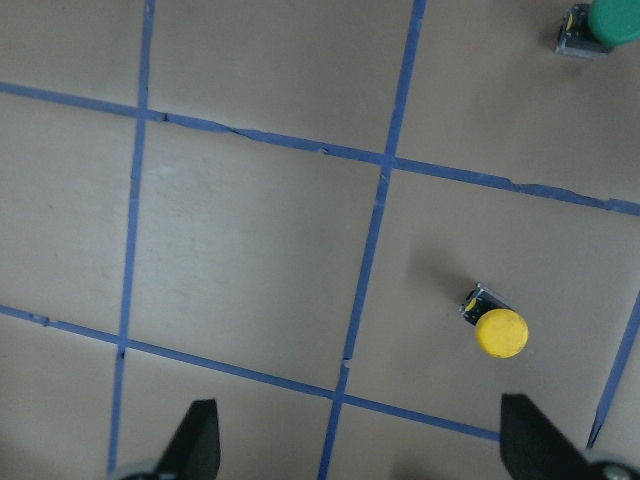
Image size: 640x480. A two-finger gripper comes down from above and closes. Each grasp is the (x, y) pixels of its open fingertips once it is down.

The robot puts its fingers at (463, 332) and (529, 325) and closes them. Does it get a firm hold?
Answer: Yes

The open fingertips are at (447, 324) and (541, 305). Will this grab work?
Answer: Yes

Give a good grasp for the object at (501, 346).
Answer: [[460, 335], [530, 306]]

